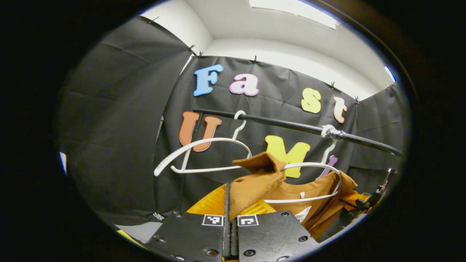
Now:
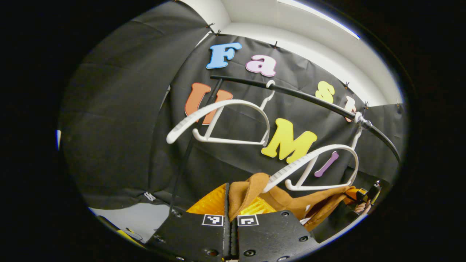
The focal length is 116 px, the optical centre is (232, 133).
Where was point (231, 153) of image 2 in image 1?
[227, 174]
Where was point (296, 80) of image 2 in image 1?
[280, 93]
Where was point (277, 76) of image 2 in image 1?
[260, 94]
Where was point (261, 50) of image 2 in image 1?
[243, 68]
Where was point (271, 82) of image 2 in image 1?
[239, 113]
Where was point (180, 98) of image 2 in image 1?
[174, 127]
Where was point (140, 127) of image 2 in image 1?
[141, 155]
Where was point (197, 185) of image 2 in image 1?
hidden
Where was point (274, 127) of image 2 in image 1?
[265, 145]
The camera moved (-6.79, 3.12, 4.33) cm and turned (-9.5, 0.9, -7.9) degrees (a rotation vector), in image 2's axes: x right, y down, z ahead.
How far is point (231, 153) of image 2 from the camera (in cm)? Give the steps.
Match in image 1: (227, 174)
Lens distortion: too large to triangulate
Depth ≈ 71.3 cm
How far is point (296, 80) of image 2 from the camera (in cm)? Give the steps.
Match in image 1: (280, 93)
Lens distortion: too large to triangulate
Depth ≈ 67.0 cm
